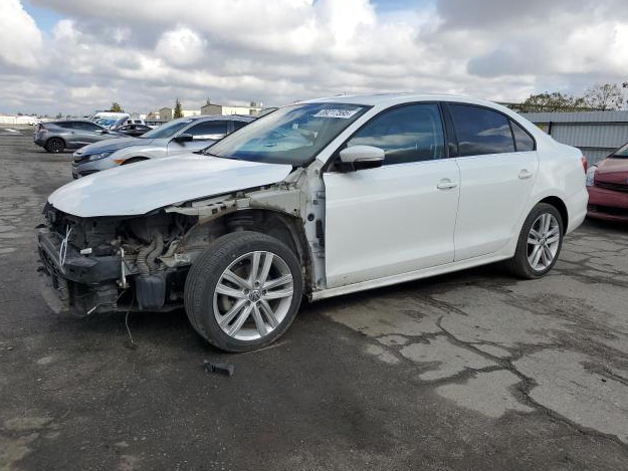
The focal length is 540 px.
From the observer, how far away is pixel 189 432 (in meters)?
2.59

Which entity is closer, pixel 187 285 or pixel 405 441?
pixel 405 441

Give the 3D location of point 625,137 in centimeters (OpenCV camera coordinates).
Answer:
(702, -222, 1212)

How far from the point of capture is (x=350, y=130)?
151 inches

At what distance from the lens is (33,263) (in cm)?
538

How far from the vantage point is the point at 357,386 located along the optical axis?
120 inches

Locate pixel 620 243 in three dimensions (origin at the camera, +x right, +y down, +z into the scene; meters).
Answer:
(4.00, 0.10, 7.03)

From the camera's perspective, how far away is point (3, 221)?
7633mm

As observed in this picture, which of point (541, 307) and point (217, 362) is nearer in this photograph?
point (217, 362)

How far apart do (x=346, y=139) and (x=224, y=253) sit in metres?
1.23

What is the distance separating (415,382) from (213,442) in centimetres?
122

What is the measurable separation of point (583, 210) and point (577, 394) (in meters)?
3.05

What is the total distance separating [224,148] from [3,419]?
8.70ft

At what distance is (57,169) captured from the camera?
16.2m

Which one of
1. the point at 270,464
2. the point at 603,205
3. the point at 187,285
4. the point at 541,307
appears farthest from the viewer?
the point at 603,205

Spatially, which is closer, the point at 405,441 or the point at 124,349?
the point at 405,441

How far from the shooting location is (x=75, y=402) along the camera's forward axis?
286cm

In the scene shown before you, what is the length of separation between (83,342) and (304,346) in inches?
57.6

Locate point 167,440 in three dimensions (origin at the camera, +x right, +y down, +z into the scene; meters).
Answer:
(-0.68, 0.96, 2.52)

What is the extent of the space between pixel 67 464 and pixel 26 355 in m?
1.30

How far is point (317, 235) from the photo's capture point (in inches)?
145

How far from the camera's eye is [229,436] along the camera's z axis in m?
2.56

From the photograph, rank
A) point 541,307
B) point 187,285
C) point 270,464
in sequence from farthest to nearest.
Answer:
point 541,307 → point 187,285 → point 270,464
